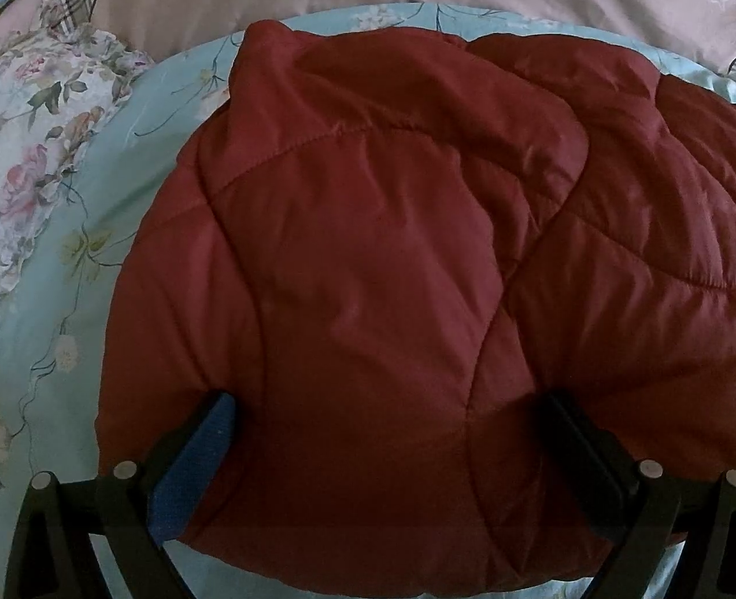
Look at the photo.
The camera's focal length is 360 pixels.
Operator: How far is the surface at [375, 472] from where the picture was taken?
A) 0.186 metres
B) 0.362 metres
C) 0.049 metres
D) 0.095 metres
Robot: D
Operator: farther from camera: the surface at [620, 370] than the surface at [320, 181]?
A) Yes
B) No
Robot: B
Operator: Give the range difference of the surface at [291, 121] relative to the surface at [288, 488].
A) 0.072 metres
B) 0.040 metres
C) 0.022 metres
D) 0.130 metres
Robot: B
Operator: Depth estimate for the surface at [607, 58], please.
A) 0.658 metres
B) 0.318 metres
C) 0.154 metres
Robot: C
